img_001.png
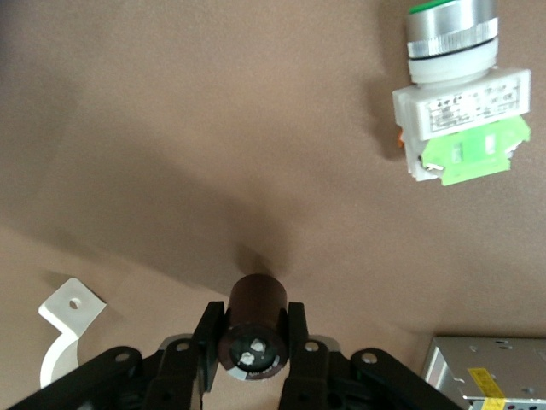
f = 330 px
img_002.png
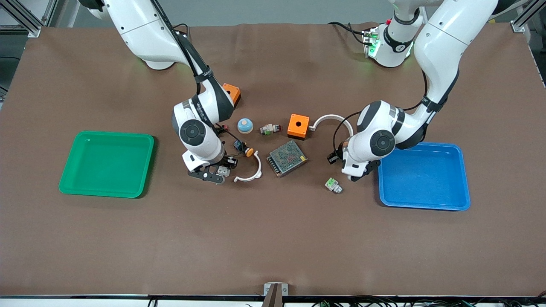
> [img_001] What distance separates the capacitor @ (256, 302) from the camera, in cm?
~15.1 centimeters
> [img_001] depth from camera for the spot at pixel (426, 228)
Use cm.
~16.6 centimeters
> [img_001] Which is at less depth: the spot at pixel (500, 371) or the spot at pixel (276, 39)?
The spot at pixel (276, 39)
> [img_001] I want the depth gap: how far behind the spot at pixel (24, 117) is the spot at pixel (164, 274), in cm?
~3.7 centimeters
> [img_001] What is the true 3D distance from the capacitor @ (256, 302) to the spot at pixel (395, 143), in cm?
~9.5 centimeters
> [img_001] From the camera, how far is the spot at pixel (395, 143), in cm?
~14.7 centimeters
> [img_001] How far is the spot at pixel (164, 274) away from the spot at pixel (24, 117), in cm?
~9.9 centimeters
